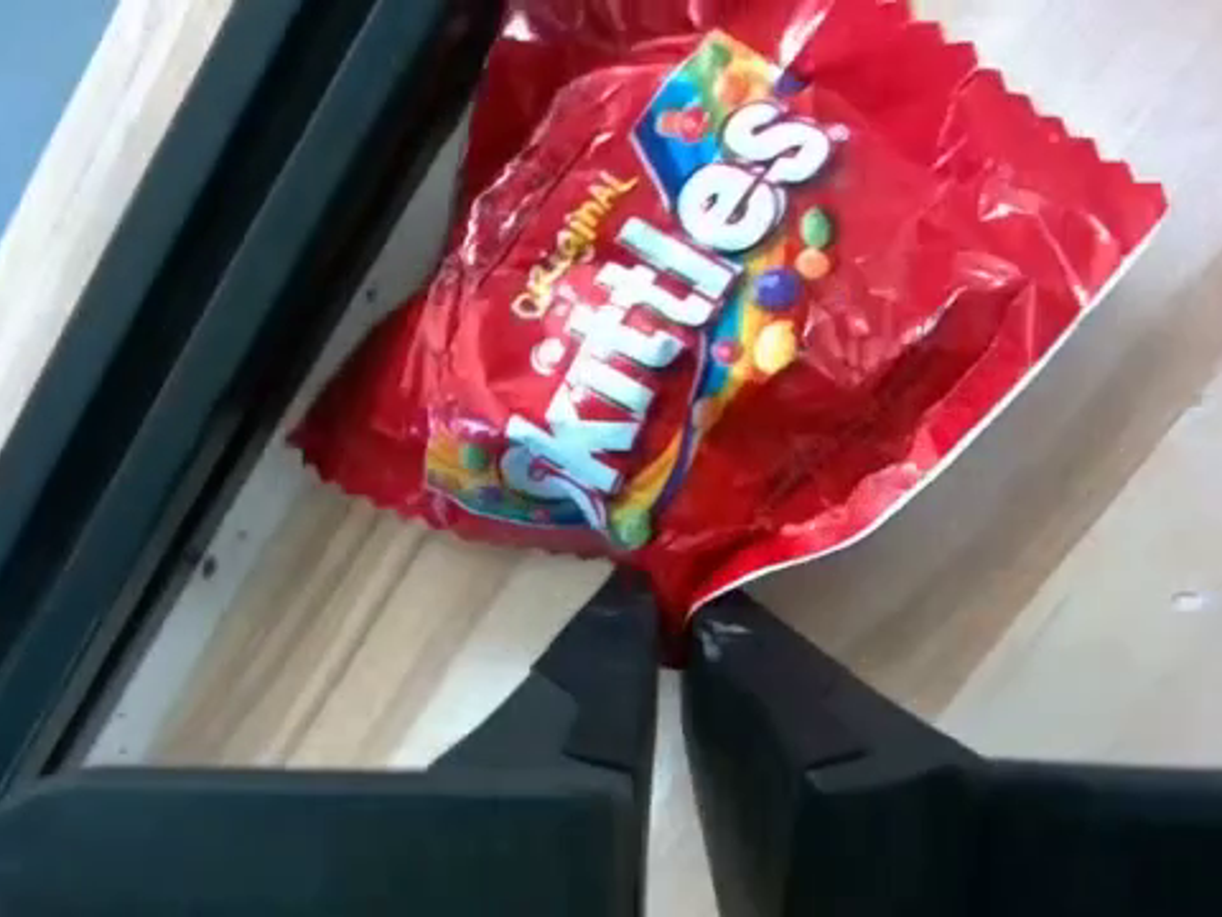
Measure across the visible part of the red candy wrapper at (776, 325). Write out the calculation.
Physical size ≈ 6.4 cm
Opposite edges: (464, 166), (979, 428)
Size in the image = √((979 − 464)² + (428 − 166)²) = 578 px
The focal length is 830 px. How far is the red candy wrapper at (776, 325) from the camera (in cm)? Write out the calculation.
Distance from the camera = focal length × physical size / size in the image = 830 × 6.4 / 578 = 9.2 cm
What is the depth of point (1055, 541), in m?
0.101
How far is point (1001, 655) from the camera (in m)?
0.104
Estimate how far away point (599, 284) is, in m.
0.088
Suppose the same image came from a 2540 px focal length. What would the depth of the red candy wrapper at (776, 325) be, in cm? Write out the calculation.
Distance from the camera = focal length × physical size / size in the image = 2540 × 6.4 / 578 = 28.1 cm
